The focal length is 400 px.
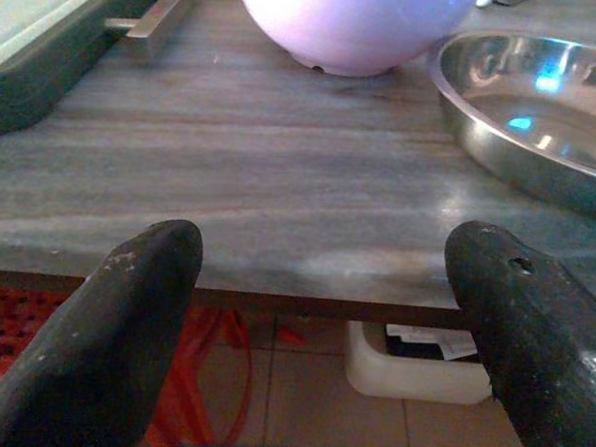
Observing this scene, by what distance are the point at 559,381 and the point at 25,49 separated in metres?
0.22

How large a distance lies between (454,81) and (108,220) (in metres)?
0.17

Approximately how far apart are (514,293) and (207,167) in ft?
0.40

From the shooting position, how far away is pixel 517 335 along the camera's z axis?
70mm

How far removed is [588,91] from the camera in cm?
20.9

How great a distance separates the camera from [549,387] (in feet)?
0.21

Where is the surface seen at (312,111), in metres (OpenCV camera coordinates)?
(0.007, -0.056, 0.195)

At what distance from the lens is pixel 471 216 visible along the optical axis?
0.15 meters

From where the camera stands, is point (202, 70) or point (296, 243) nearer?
point (296, 243)

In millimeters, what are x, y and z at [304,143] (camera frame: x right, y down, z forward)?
(3, -36, 176)

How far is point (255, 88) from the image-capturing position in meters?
0.20

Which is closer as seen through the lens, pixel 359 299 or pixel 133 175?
pixel 359 299

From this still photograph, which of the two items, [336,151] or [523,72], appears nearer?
[336,151]

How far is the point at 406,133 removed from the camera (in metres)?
0.19

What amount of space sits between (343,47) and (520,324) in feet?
0.52

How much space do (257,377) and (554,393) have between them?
32.37 inches

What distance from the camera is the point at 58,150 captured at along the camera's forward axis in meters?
0.16

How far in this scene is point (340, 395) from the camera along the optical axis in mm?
806

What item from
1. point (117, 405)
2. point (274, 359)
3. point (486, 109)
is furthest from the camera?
point (274, 359)

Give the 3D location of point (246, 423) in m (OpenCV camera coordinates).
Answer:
(-0.100, 0.391, 0.769)

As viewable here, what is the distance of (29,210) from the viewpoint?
0.453ft

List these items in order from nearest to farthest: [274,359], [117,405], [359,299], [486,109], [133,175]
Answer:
[117,405] < [359,299] < [133,175] < [486,109] < [274,359]

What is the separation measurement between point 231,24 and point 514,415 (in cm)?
26.4
